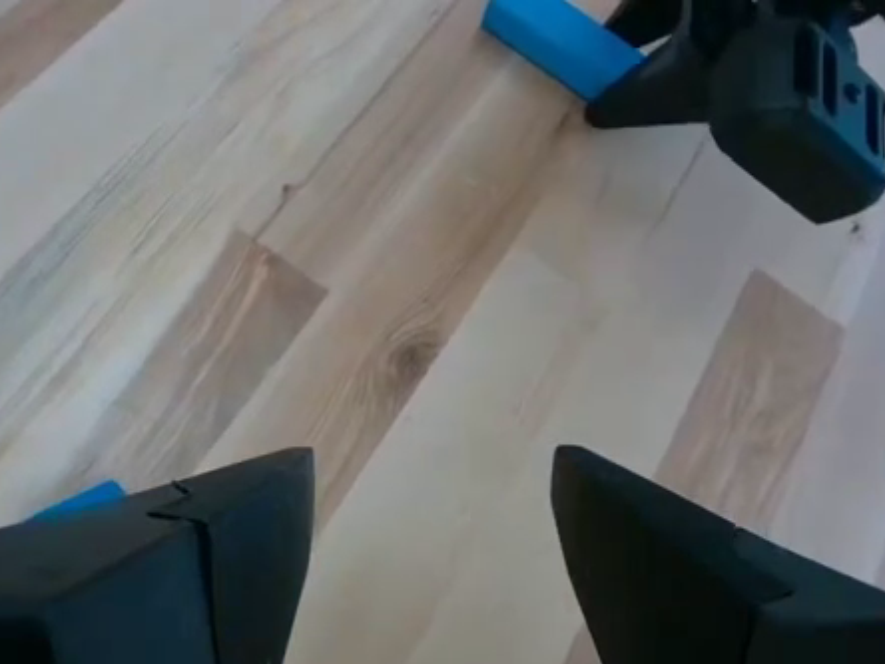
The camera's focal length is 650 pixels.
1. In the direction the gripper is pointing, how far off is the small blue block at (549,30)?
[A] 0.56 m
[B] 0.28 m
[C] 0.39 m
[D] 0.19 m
D
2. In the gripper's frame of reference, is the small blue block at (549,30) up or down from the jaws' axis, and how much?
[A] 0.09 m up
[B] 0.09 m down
A
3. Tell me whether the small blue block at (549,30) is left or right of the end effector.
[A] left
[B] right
B
